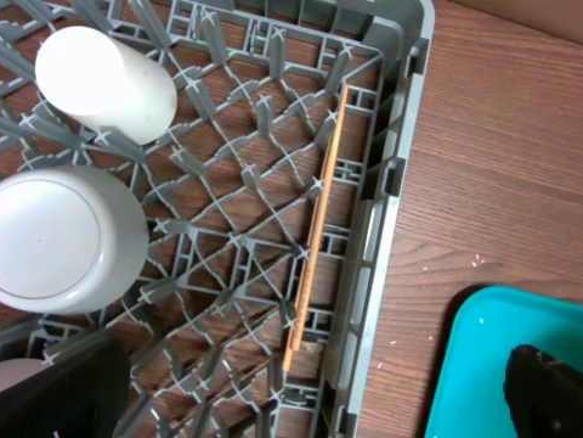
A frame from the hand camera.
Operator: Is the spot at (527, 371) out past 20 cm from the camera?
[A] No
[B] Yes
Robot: A
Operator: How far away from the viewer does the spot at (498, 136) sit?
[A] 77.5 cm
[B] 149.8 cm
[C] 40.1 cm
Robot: C
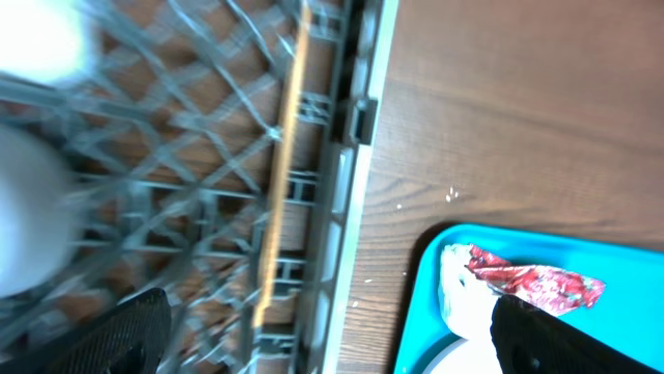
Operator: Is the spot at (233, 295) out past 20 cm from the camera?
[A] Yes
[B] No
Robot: A
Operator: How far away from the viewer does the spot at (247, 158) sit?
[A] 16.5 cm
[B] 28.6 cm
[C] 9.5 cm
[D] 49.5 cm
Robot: B
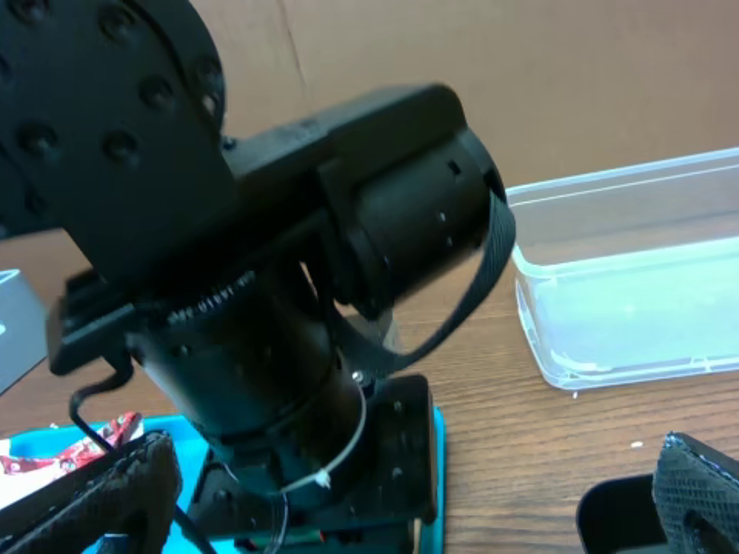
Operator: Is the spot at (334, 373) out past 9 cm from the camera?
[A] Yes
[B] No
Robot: A
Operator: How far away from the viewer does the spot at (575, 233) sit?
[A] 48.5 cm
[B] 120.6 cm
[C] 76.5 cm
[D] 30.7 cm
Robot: A
